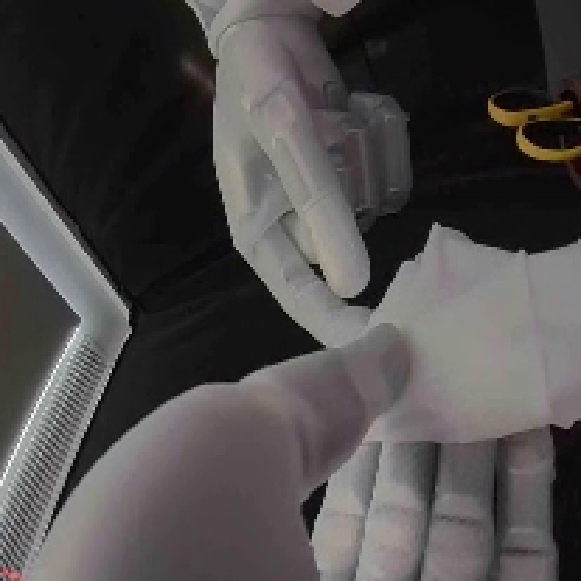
Please identify which of point (x=138, y=298) and point (x=116, y=74) is nearest the camera.
=> Point (x=116, y=74).
Please identify which of point (x=155, y=32) and point (x=110, y=164) is nearest the camera.
=> Point (x=155, y=32).
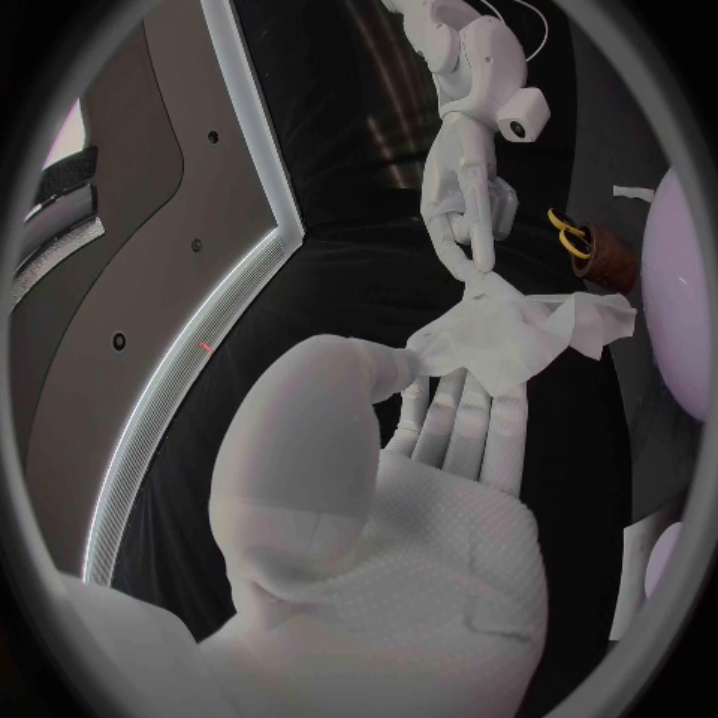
Please identify which of point (x=271, y=228) and point (x=365, y=180) is nearest the camera.
=> Point (x=365, y=180).
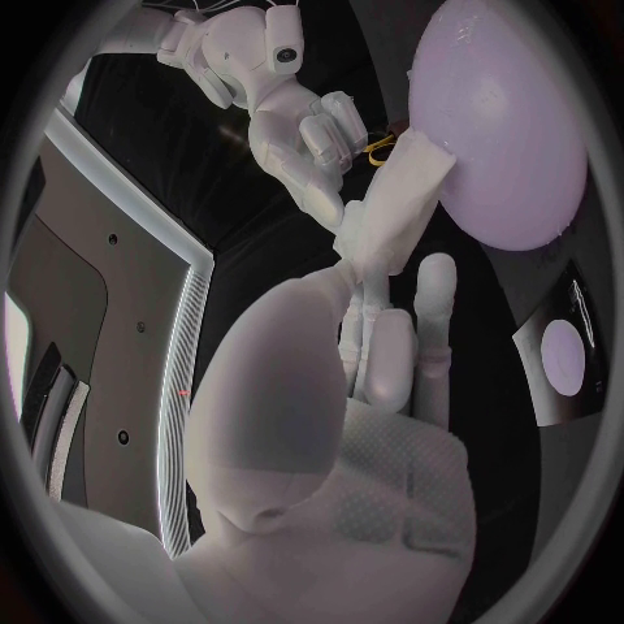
Please identify which of point (x=368, y=120) and point (x=168, y=265) is nearest the camera.
=> Point (x=368, y=120).
